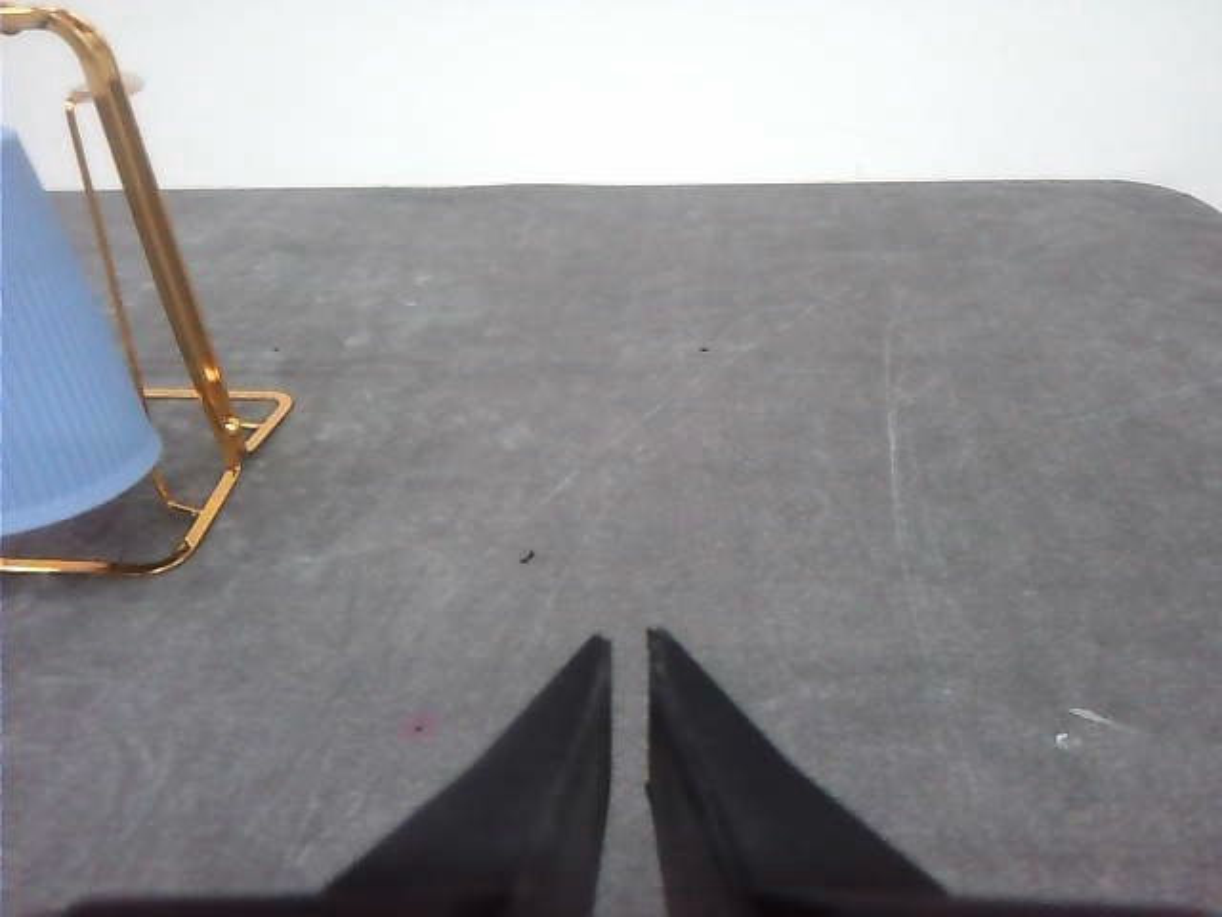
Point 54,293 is 103 millimeters above the table.
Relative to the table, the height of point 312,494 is 0 millimeters.
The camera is 206 millimeters above the table.
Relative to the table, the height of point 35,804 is 0 millimeters.
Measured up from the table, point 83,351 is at 85 millimeters.
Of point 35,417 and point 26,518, point 35,417 is higher.
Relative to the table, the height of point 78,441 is 61 millimeters.
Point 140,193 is 117 millimeters above the table.
